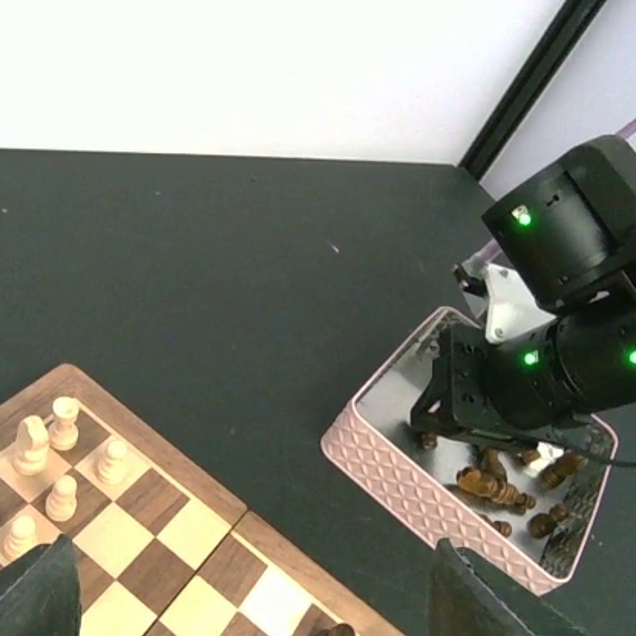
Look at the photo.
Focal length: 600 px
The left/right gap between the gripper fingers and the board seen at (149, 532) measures 5.7 centimetres left.
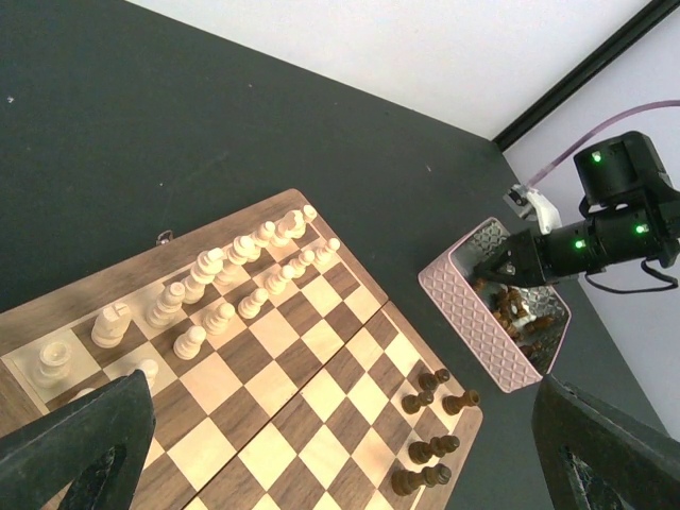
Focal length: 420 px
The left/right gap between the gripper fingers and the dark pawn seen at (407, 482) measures 4.4 centimetres right.
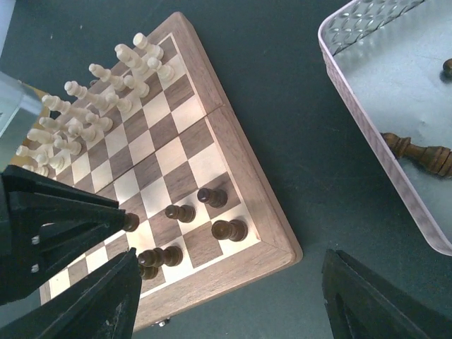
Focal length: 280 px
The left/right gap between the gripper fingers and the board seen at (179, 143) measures 4.7 centimetres left.
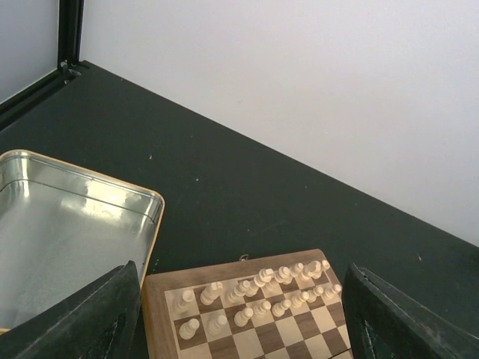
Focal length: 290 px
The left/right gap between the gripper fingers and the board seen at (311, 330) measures 8.7 centimetres right.
